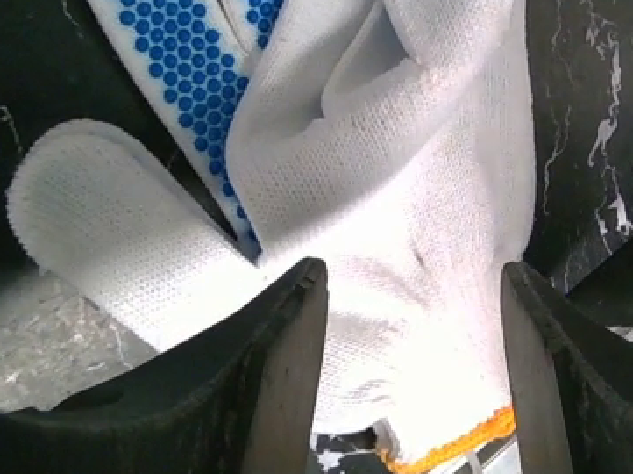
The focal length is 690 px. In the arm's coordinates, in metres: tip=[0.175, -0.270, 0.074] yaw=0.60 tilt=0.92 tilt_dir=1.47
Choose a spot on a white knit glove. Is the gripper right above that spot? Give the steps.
White knit glove: pixel (381, 144)
Spot straight below the gripper: (320, 238)
Offset right in the image ≈ 0.014 m
Offset up in the image ≈ 0.023 m
Image right, in the arm's axes = (cos(yaw), sin(yaw)) = (cos(0.60), sin(0.60)) = (0.825, 0.565)
Image up, in the arm's axes = (-sin(yaw), cos(yaw)) = (-0.565, 0.825)
Move = offset right · image right + offset up · image up = 0.014 · (0.825, 0.565) + 0.023 · (-0.565, 0.825) = (-0.001, 0.027) m
Goal = tip + move = (0.175, -0.270) + (-0.001, 0.027) = (0.174, -0.243) m
Distance to move = √((-0.001)² + 0.027²) = 0.027 m
Lined up (within 0.02 m)? 0.027 ≥ 0.02, so no
